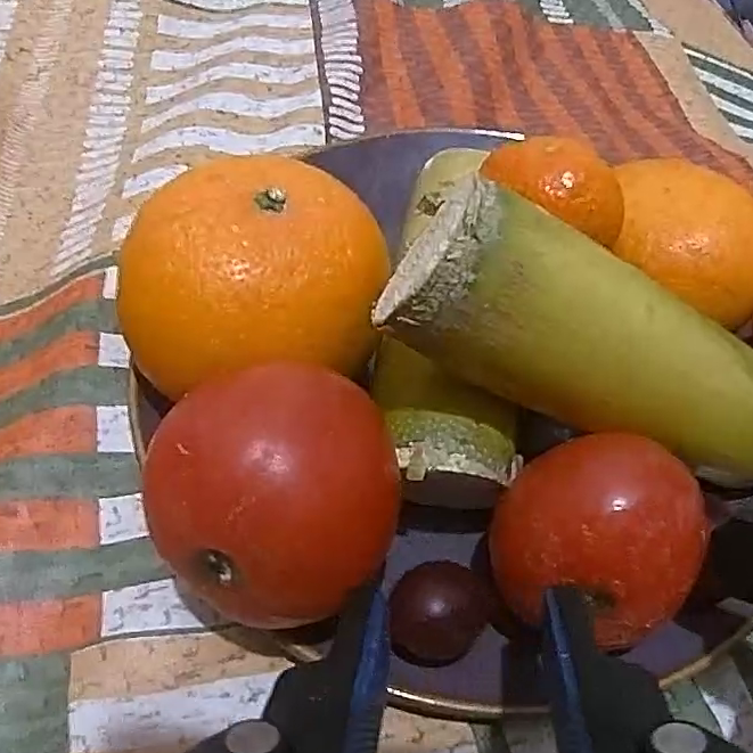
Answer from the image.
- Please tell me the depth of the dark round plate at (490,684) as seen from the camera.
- Its depth is about 13.5 centimeters.
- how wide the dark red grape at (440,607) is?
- Somewhere near 1.9 centimeters.
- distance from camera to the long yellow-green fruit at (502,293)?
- It's roughly 12.3 centimeters from the lens.
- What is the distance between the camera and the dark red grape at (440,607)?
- Approximately 13.0 centimeters.
